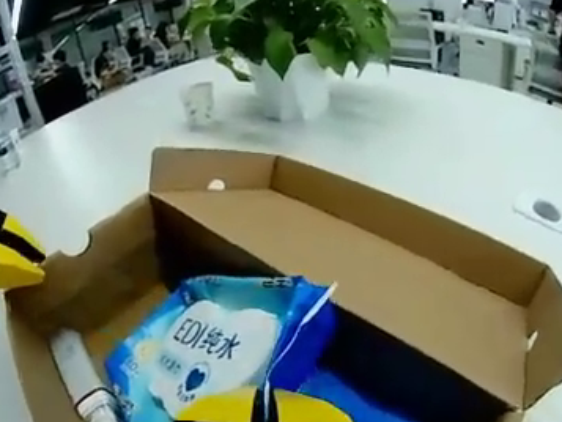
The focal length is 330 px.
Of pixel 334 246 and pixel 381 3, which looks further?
pixel 381 3

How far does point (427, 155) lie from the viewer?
447 mm

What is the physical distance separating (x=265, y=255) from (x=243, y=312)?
40 millimetres

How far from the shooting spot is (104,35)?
188.56 inches

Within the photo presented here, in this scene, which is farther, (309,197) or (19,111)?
(19,111)

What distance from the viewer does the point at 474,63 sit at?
2333mm

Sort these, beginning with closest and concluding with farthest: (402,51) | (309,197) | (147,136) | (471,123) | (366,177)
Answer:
(309,197), (366,177), (471,123), (147,136), (402,51)

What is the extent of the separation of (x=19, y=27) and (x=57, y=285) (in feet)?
21.348

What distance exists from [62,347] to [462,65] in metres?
3.167

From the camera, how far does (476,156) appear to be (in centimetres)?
43.2

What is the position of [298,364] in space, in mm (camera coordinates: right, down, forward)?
(8, 61, 124)

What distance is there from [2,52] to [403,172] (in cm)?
215.7

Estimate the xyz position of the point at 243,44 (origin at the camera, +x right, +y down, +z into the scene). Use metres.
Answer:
(-0.058, -0.273, 0.494)

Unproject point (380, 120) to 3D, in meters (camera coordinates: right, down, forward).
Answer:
(0.180, -0.164, 0.569)

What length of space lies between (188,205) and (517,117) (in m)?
0.685

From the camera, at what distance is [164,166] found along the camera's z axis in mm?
272

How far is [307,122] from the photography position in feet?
1.961

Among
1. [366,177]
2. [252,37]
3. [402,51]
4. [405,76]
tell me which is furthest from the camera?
[402,51]

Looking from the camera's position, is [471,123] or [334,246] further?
[471,123]

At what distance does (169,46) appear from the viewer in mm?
4896

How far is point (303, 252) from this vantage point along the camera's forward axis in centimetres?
20.7

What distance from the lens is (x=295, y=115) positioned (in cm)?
59.7
